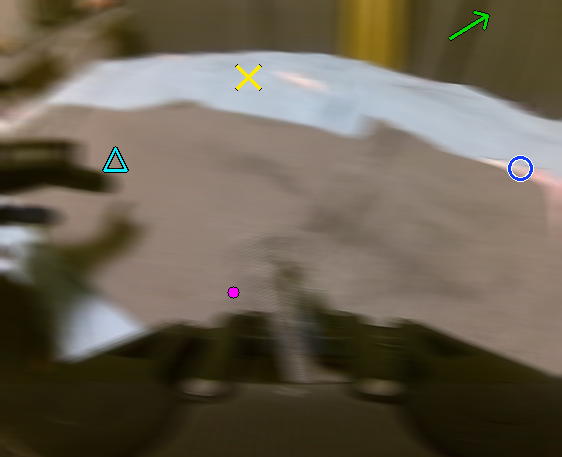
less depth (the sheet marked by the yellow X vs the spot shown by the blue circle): spot shown by the blue circle
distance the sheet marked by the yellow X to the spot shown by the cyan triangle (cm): 27.9
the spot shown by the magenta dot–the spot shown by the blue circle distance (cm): 34.1
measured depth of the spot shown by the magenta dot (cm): 17.9
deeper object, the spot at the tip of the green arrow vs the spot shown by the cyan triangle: spot at the tip of the green arrow
